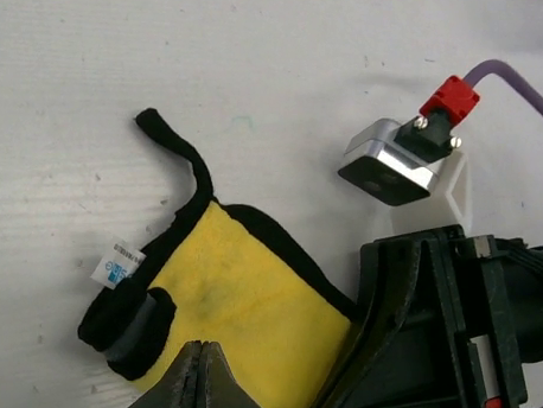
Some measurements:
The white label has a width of fourteen millimetres.
